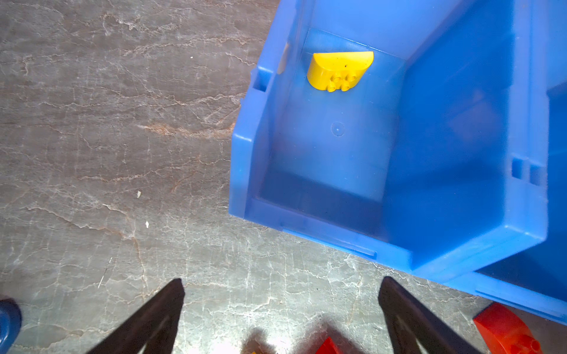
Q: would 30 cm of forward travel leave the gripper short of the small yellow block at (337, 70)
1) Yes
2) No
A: 2
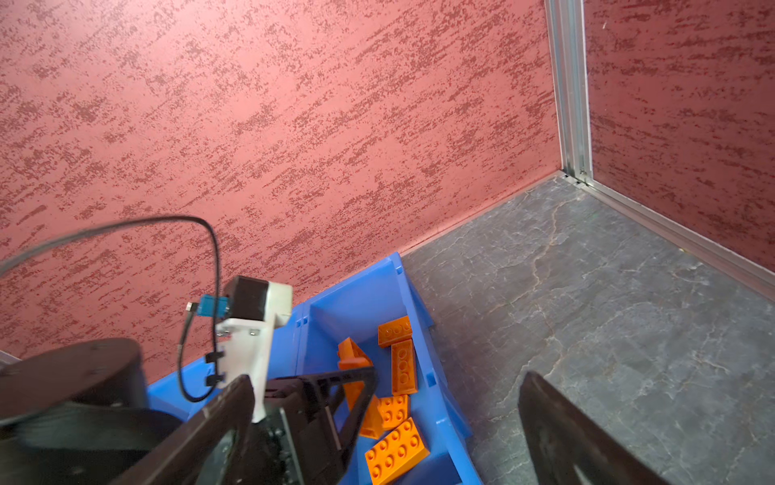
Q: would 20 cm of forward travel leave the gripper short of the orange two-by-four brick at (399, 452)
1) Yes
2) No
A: 2
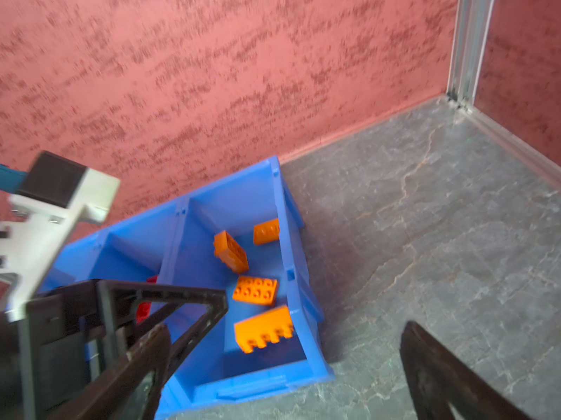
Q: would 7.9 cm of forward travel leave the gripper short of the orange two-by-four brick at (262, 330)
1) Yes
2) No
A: 1
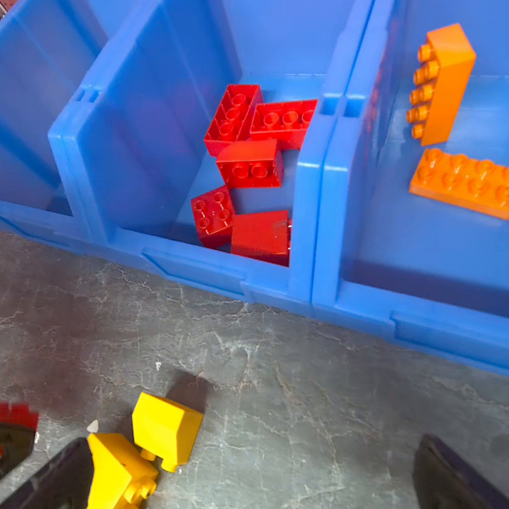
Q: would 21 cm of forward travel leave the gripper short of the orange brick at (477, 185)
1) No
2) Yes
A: 1
